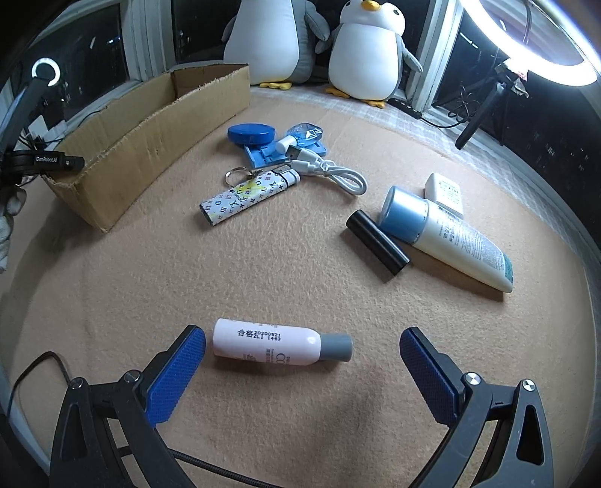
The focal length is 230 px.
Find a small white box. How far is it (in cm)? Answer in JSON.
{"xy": [444, 193], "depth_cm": 17.3}
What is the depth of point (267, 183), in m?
0.171
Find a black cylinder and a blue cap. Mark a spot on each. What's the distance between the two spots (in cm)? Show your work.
Black cylinder: pixel (377, 242), depth ≈ 14.9 cm
Blue cap: pixel (403, 214), depth ≈ 14.7 cm
Offset across the image ≈ 2.8 cm
Depth offset = 14.9 − 14.7 = 0.2 cm
Distance = √(offset across the image² + depth offset²) = √(2.8² + 0.2²) = 2.8 cm
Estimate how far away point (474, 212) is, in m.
0.201
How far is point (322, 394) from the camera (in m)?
0.110
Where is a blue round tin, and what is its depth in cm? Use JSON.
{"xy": [250, 134], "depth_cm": 19.1}
